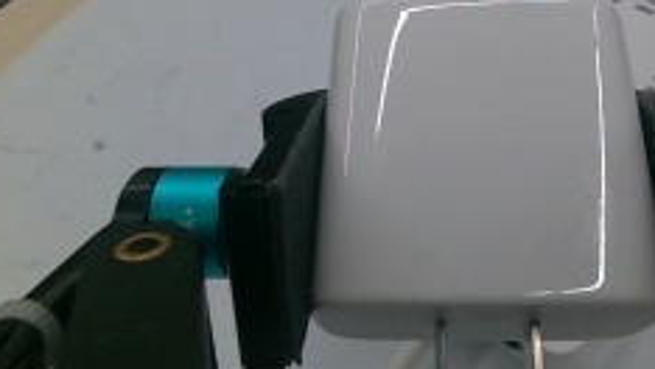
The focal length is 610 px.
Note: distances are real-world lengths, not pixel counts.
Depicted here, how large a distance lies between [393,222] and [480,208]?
0.035 ft

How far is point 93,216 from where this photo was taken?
278 millimetres

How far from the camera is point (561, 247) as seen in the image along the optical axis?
6.9 centimetres

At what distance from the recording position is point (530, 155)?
0.07m

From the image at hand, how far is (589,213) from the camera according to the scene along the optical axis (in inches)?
2.75

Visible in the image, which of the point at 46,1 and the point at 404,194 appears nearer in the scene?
the point at 404,194

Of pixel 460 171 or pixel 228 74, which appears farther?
pixel 228 74

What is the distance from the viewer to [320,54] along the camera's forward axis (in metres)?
0.30

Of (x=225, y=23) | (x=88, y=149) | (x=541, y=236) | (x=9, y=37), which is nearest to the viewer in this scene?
(x=541, y=236)

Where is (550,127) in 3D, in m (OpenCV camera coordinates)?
(0.029, -0.007, 0.075)

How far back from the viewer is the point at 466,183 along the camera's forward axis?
7.4 cm

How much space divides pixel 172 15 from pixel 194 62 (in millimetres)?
43

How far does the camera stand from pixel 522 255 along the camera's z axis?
0.229 feet

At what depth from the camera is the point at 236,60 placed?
0.31m

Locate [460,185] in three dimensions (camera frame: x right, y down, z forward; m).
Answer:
(0.016, 0.000, 0.074)

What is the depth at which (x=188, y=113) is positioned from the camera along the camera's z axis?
0.30 meters

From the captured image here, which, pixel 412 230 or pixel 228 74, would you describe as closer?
pixel 412 230

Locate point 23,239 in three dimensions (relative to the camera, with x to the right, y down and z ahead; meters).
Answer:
(-0.126, 0.022, 0.281)

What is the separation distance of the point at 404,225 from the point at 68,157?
260mm

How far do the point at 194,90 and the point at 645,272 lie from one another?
263 millimetres

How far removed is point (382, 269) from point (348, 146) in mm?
17

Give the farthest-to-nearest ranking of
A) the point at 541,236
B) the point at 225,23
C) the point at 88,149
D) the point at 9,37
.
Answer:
the point at 9,37, the point at 225,23, the point at 88,149, the point at 541,236
